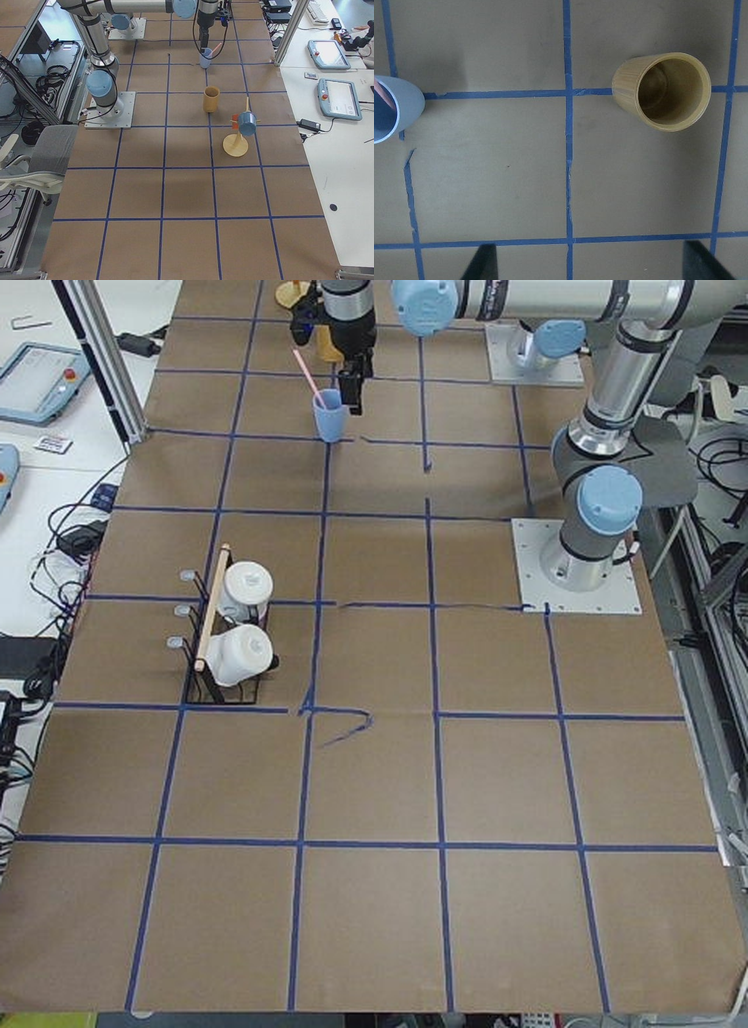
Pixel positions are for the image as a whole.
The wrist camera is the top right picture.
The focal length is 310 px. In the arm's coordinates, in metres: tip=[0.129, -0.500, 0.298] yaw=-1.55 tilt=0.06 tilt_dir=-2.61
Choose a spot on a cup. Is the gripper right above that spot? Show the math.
Cup: at (380, 109)
Going straight down, the gripper lands at: (567, 143)
Error right in the picture: about -0.254 m
Error up in the picture: about 0.059 m
Picture right, in the arm's axes = (cos(yaw), sin(yaw)) = (cos(-1.55), sin(-1.55)) = (0.021, -1.000)
Picture up, in the arm's axes = (-sin(yaw), cos(yaw)) = (1.000, 0.021)
Move = error right * picture right + error up * picture up = -0.254 * (0.021, -1.000) + 0.059 * (1.000, 0.021) = (0.054, 0.255) m
New position = tip + move = (0.129, -0.500) + (0.054, 0.255) = (0.183, -0.245) m
Length of the move = sqrt(0.054^2 + 0.255^2) = 0.261 m
Lined up (within 0.02 m)? 0.261 >= 0.02, so no
